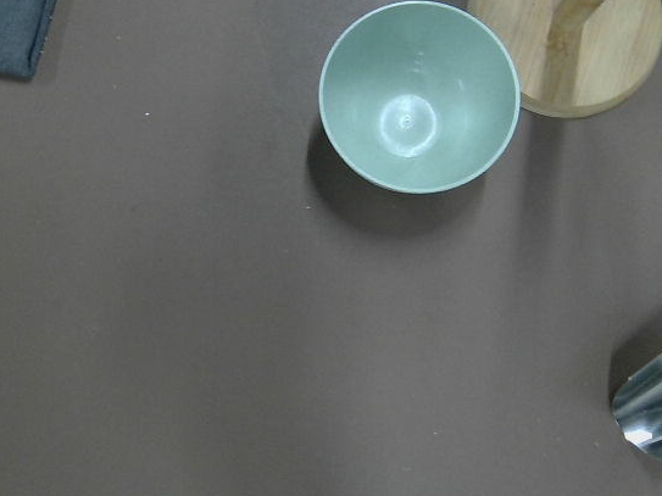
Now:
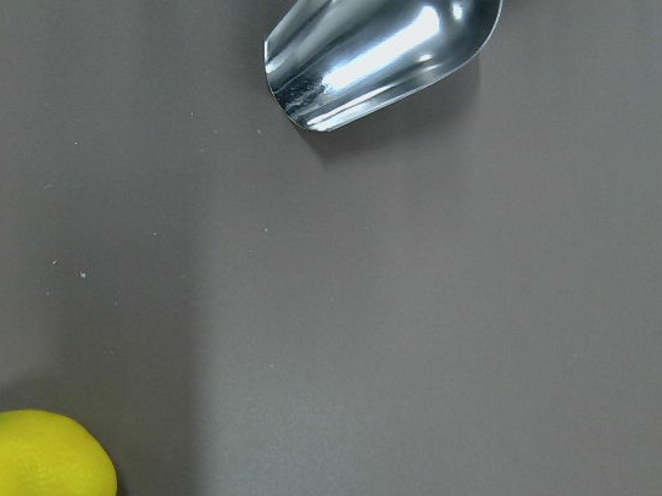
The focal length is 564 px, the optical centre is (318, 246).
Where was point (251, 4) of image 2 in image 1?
[600, 331]
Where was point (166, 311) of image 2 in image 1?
out of view
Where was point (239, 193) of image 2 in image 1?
out of view
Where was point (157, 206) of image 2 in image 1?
out of view
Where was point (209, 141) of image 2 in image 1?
[551, 448]
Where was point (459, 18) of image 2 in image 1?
out of view
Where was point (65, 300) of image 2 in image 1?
out of view
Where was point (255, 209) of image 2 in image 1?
out of view
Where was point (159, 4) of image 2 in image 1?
[520, 320]
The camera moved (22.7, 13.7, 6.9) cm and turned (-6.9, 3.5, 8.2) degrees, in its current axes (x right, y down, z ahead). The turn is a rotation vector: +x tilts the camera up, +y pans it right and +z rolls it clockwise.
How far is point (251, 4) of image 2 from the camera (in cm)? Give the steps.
Match in image 1: (600, 331)
Lens distortion: small
Corrected for the turn = (600, 331) rotated by (6.9, -3.5, -8.2) degrees = (561, 224)
Disparity in x = 561 − 251 = 310 px
Pixels from centre = 561 − 318 = 243 px
Depth = (focal length × move right − pixels from centre × move ahead) / disparity = (564 × 22.7 − 243 × 6.9) / 310 = (12802.8 − 1676.7) / 310 = 11126.1 / 310 = 35.9 cm
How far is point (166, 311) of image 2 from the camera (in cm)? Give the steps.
Match in image 1: out of view, so can't triangulate
Estimated depth ≈ 35.7 cm
